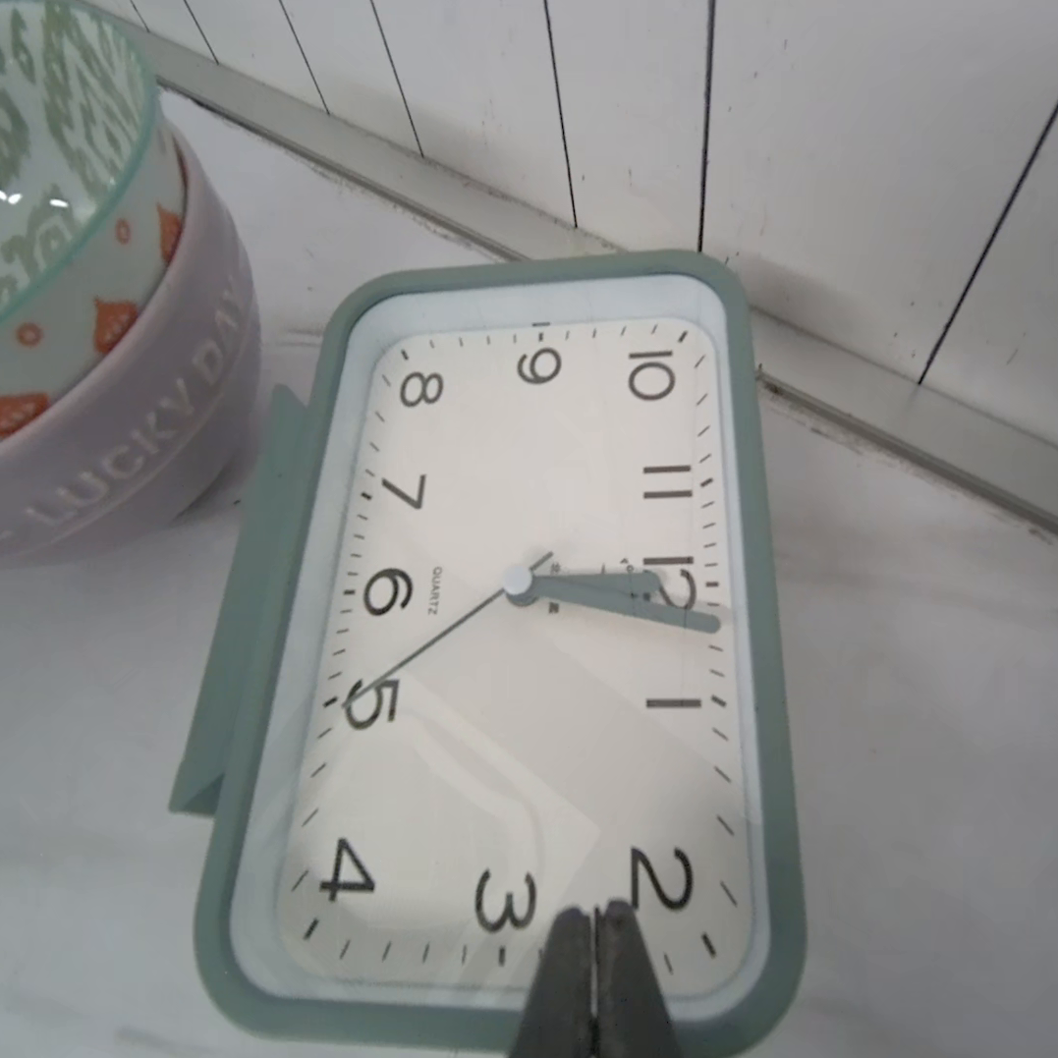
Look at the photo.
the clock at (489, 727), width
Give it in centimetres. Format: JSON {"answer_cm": 11.2}
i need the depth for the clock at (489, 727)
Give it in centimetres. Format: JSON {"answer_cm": 12.4}
